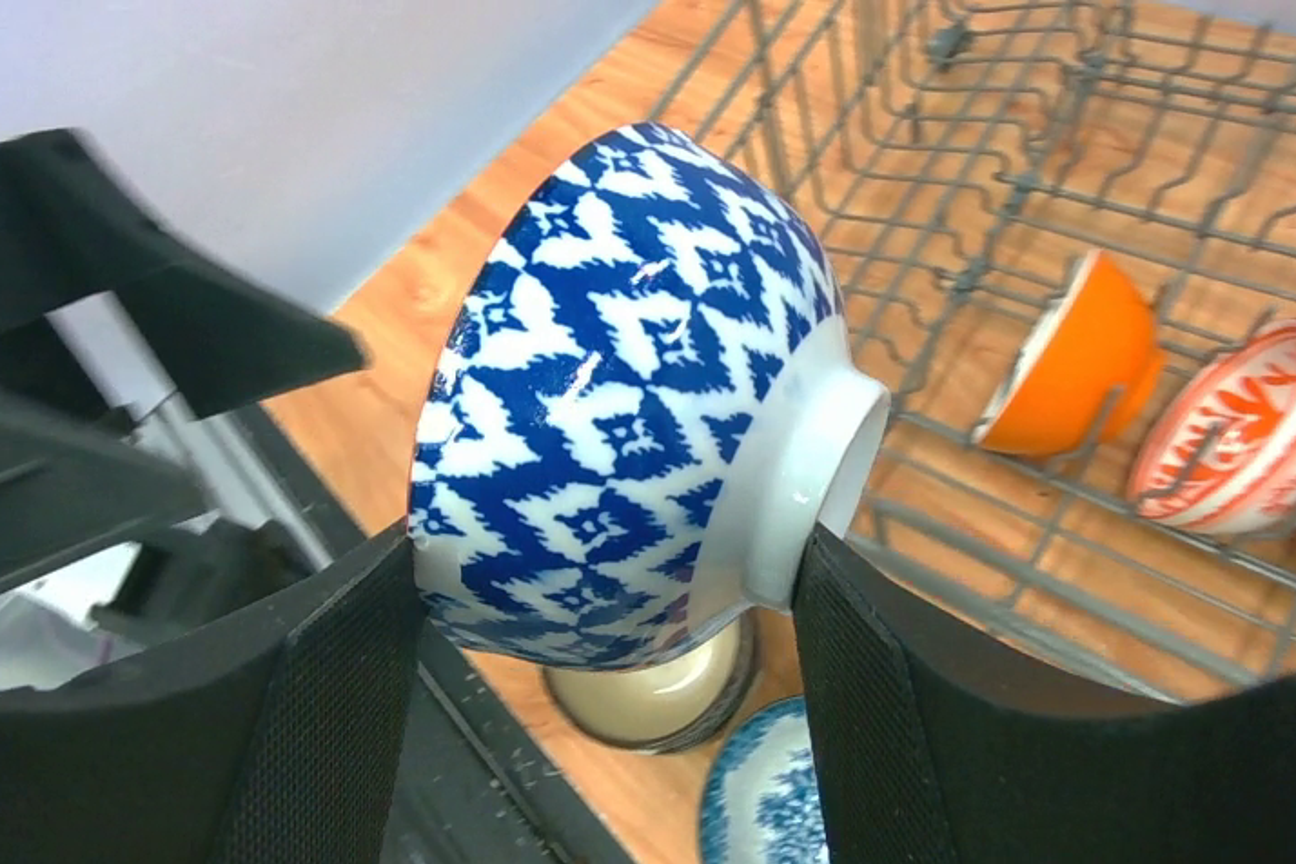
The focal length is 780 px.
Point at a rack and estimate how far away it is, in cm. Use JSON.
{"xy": [986, 137], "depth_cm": 57.6}
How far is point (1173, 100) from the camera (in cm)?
54.7
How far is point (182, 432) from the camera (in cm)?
69.5
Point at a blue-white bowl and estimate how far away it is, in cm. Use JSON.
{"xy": [654, 422], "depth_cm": 11.4}
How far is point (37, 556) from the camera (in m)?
0.18
